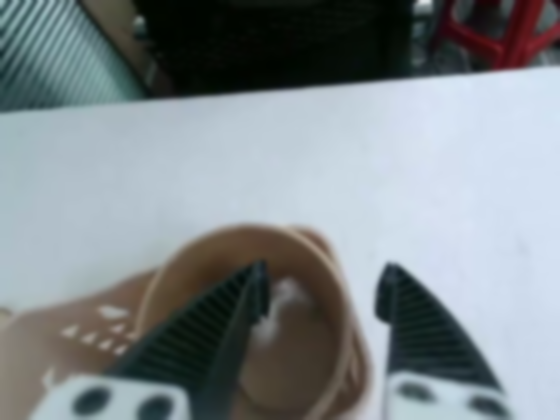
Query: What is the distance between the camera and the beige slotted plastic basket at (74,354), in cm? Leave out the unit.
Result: 19.5
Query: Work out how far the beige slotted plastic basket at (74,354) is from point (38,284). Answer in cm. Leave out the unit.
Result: 19.2
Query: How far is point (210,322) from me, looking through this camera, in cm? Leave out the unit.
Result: 10.2
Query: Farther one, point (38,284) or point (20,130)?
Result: point (20,130)
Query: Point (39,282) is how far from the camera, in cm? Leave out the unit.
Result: 35.0
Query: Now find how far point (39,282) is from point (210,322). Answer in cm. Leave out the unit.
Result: 32.1
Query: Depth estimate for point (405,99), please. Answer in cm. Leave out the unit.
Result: 37.5
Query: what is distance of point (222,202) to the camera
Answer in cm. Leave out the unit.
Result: 35.6
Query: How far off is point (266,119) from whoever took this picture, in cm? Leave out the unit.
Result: 39.1
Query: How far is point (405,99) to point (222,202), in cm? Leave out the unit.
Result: 19.7
